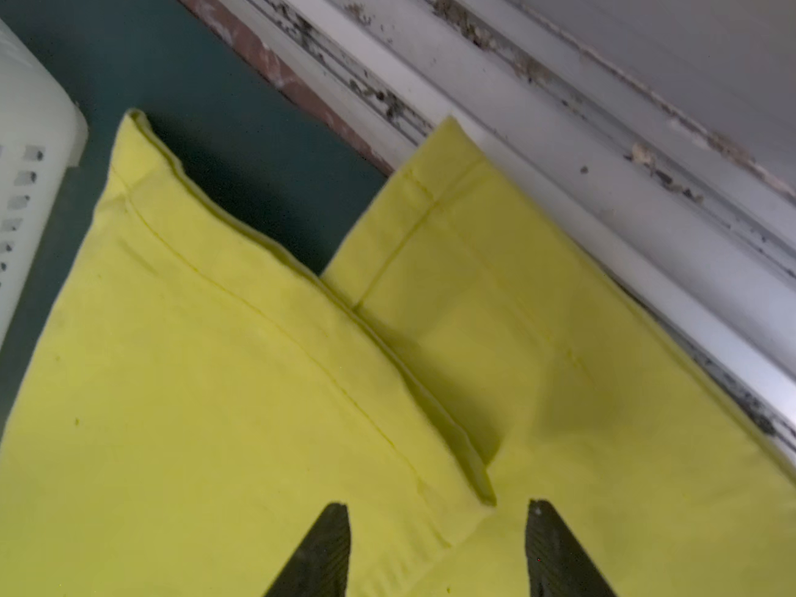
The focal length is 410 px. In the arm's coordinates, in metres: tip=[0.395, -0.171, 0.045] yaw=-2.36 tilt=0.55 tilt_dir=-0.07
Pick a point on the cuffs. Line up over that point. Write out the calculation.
Cuffs: at (276, 291)
Where the gripper would land: (464, 476)
Error right in the image ~ -0.061 m
Error up in the image ~ 0.049 m
Image right, in the arm's axes = (cos(yaw), sin(yaw)) = (cos(-2.36), sin(-2.36)) = (-0.710, -0.704)
Image up, in the arm's axes = (-sin(yaw), cos(yaw)) = (0.704, -0.710)
Move = error right * image right + error up * image up = -0.061 * (-0.710, -0.704) + 0.049 * (0.704, -0.710) = (0.078, 0.008) m
Target = tip + move = (0.395, -0.171) + (0.078, 0.008) = (0.473, -0.163) m
Length of the move = sqrt(0.078**2 + 0.008**2) = 0.078 m
Lined up before moving (within 0.02 m)? 0.078 >= 0.02, so no
